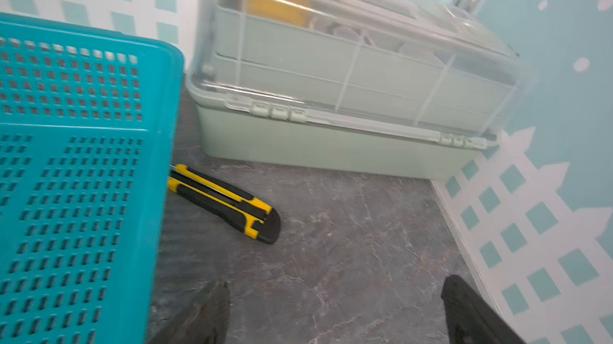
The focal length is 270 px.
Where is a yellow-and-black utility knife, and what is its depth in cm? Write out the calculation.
Location: (226, 202)
Opposite edges: (217, 215), (234, 186)
Apparent span = √((234 - 217)² + (215 - 186)²) = 34 px
True span ≈ 3.6 cm
Distance from the camera = focal length × true span / apparent span = 270 × 3.6 / 34 = 28.6 cm
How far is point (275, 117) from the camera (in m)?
0.289
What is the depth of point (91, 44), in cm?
29.0
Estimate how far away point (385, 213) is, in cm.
38.9
